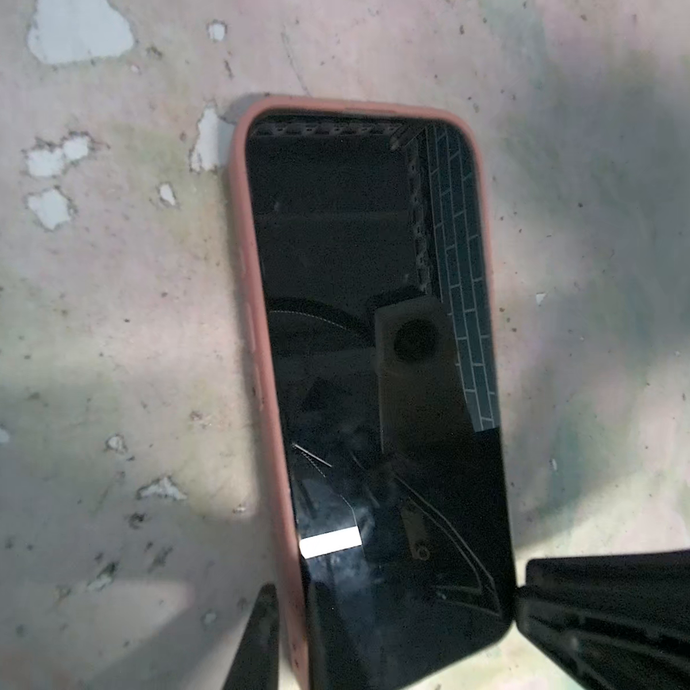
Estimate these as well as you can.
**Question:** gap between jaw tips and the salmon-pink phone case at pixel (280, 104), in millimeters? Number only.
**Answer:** 115

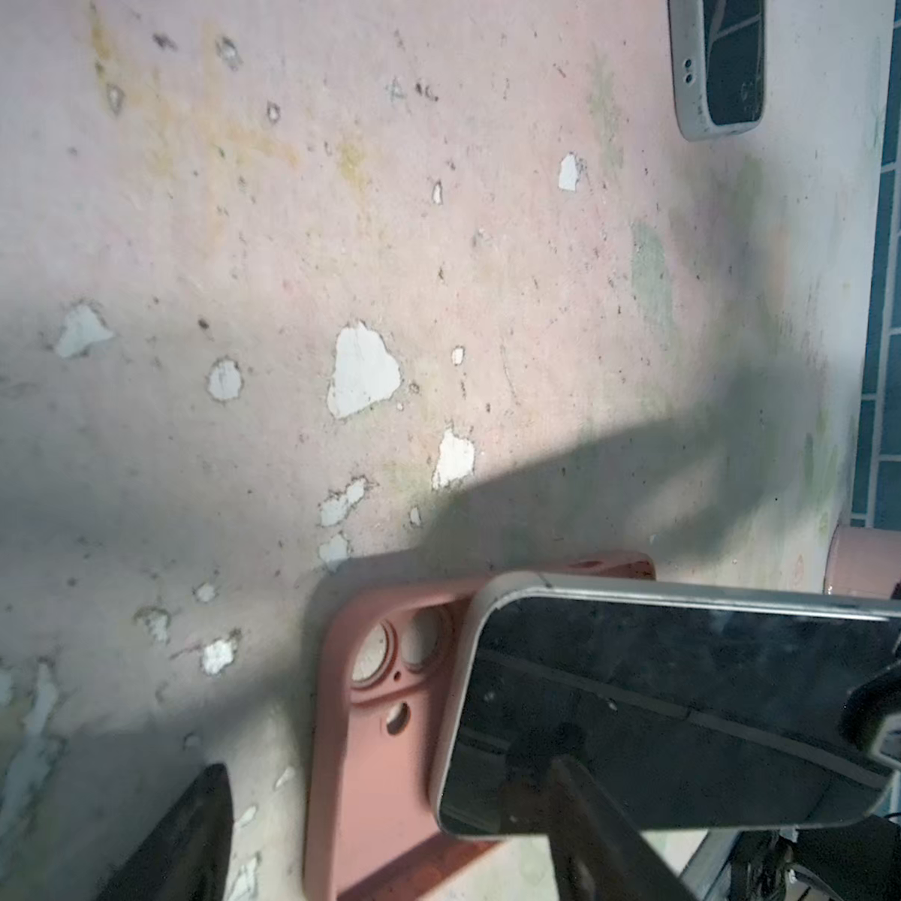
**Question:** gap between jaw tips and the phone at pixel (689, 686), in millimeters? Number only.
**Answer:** 79

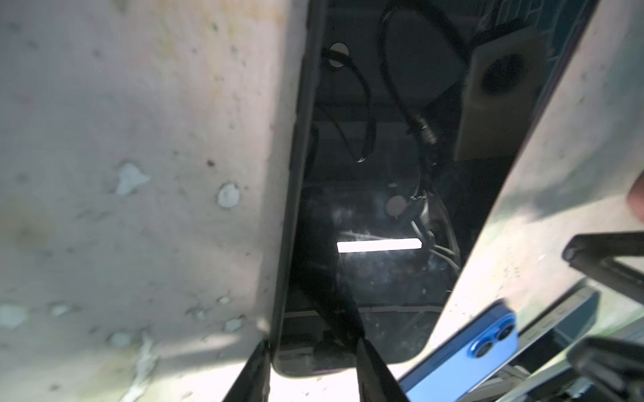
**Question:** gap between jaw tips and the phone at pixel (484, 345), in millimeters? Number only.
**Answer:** 131

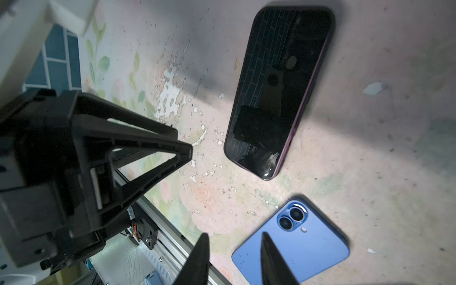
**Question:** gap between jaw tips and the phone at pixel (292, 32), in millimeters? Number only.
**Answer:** 163

